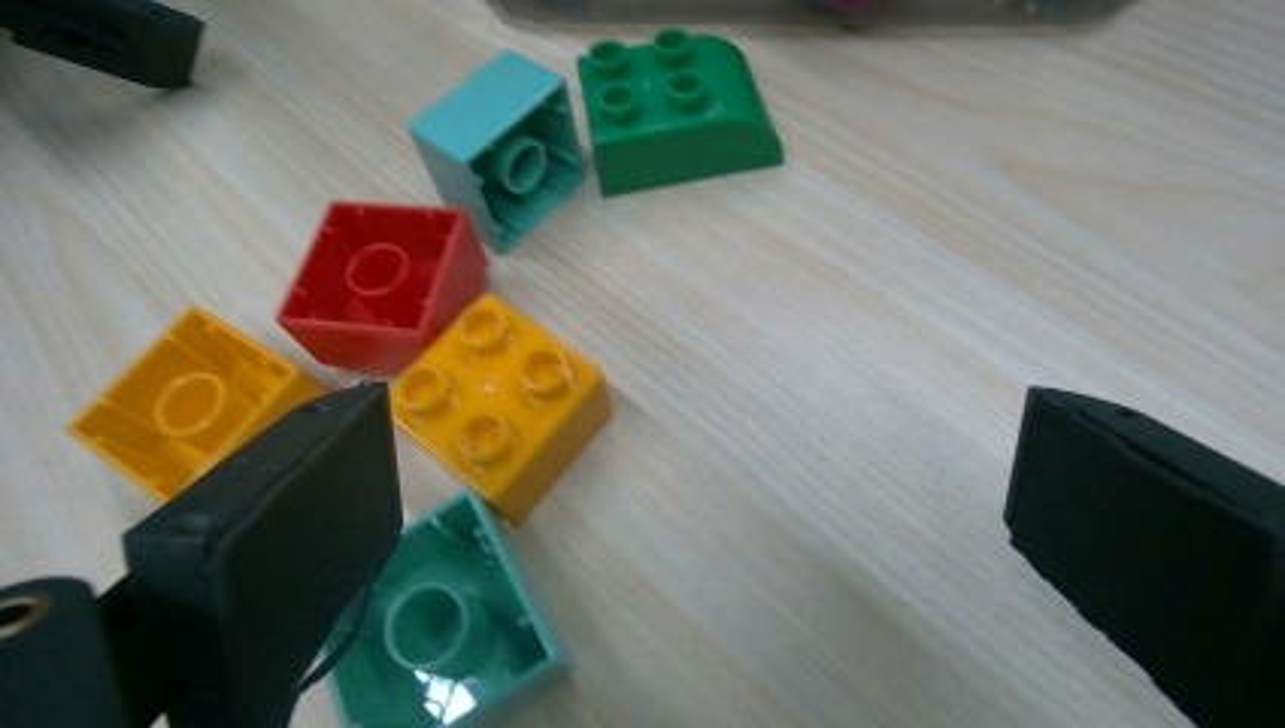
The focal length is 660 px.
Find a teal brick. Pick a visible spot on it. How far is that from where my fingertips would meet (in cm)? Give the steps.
Where the fingertips would meet: pixel (693, 401), depth ≈ 11.2 cm
Teal brick: pixel (498, 144), depth ≈ 14.9 cm
Ahead = object depth - fingertip depth = 14.9 - 11.2 = 3.7 cm
Right of the fingertips ≈ -4.1 cm
Down from the fingertips ≈ -5.6 cm
Total distance = √(ahead² + right² + down²) = √(3.7² + (-4.1)² + (-5.6)²) = 7.9 cm
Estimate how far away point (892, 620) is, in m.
0.12
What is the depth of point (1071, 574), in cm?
7.8
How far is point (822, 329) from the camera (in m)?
0.15
